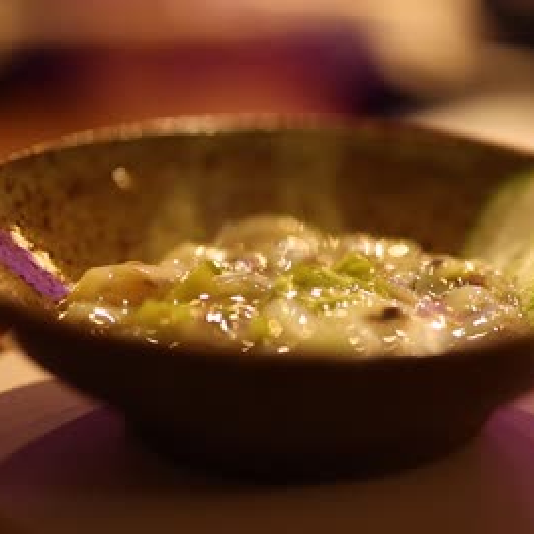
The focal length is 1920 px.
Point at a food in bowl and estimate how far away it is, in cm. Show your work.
Location: (300, 292)
Endpoints: (73, 288), (518, 300)
Span in the image = √((518 − 73)² + (300 − 288)²) = 445 px
Actual span ≈ 9.5 cm
Depth = focal length × actual span / span in the image = 1920 × 9.5 / 445 = 41.0 cm
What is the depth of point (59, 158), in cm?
43.7
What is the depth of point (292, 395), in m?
0.368
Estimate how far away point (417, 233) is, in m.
0.459
